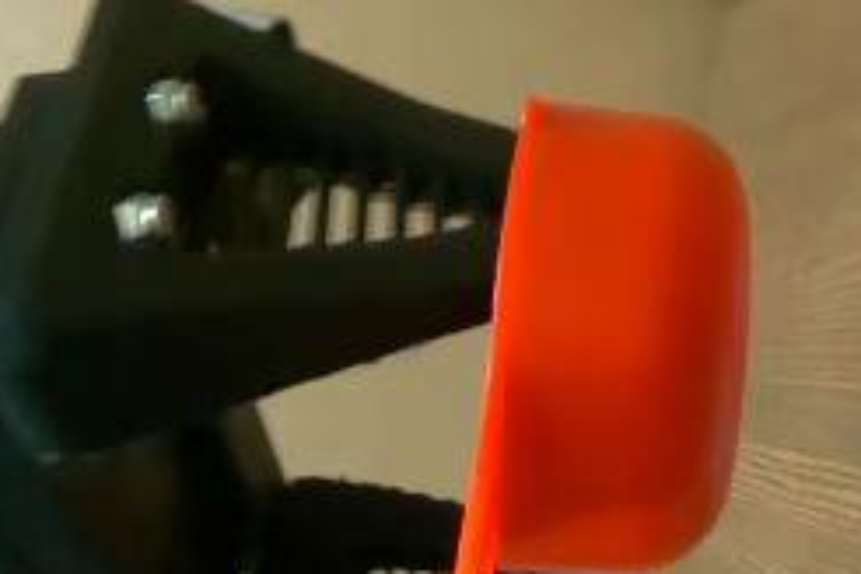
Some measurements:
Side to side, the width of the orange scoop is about 3 cm.
